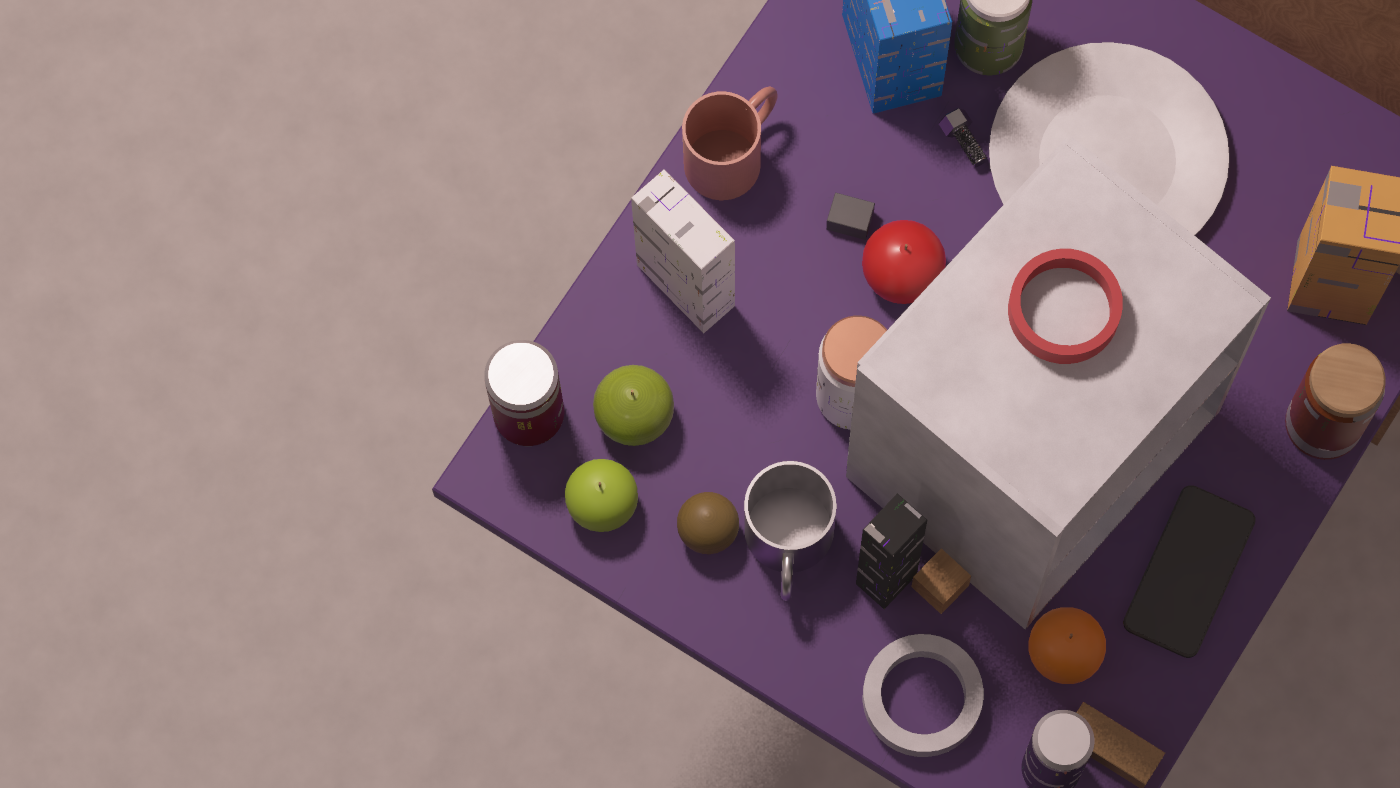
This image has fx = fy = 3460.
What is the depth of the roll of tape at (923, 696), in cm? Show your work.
Actual size ~ 11.0 cm
Edges: (923, 634), (923, 756)
Apparent size = 756 - 634 = 122 px
Distance from the camera = focal length * actual size / apparent size = 3460 * 11.0 / 122 = 312.0 cm
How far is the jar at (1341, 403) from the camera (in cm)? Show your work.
Actual size ~ 7.0 cm
Edges: (1300, 383), (1371, 419)
Apparent size = sqrt((1371 - 1300)**2 + (419 - 383)**2) = 80 px
Distance from the camera = focal length * actual size / apparent size = 3460 * 7.0 / 80 = 302.8 cm
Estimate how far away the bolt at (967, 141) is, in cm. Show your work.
Actual size ~ 5.7 cm
Edges: (949, 113), (982, 163)
Apparent size = sqrt((982 - 949)**2 + (163 - 113)**2) = 60 px
Distance from the camera = focal length * actual size / apparent size = 3460 * 5.7 / 60 = 328.7 cm
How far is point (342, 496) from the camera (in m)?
4.054
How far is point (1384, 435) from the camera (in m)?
4.061
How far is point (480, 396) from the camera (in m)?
4.088
